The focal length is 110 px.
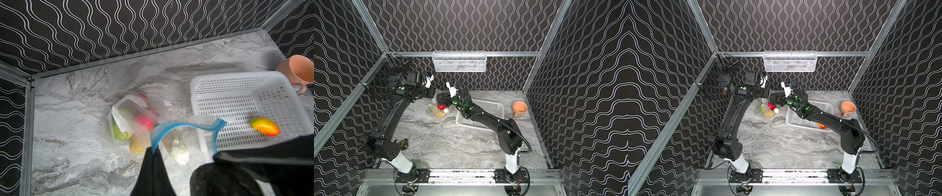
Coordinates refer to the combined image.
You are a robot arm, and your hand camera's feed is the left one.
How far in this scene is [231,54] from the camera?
1.724 ft

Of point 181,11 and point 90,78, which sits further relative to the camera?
point 90,78

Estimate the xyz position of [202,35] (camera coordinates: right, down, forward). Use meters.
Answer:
(0.245, -0.264, 0.553)

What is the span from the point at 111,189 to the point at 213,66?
57.2 cm

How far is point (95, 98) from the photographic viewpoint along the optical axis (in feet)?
1.35

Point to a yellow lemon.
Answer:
(137, 143)

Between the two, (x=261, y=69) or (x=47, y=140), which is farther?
(x=261, y=69)

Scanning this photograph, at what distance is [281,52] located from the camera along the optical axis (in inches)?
23.44

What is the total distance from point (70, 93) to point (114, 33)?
26.4 centimetres

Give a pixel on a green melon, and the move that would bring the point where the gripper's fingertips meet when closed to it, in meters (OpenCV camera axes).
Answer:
(118, 134), offset (-0.100, 0.063, 0.219)

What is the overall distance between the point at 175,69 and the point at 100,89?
315 millimetres

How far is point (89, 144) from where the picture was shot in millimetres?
362

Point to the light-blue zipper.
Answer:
[178, 124]

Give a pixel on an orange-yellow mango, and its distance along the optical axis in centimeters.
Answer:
[265, 126], 37.7 centimeters

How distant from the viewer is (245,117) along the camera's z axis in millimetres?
427

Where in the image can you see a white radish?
(178, 148)

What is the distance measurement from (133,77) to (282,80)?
525 mm

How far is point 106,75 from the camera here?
1.456 feet

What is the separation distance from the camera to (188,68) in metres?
0.48

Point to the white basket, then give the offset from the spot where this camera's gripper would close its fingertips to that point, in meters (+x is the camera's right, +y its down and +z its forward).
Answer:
(238, 76), offset (0.284, -0.099, 0.276)

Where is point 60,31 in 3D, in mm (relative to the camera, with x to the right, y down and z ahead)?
(-294, -175, 343)

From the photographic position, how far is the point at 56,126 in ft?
1.22

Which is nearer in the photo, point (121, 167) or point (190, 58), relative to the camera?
point (121, 167)
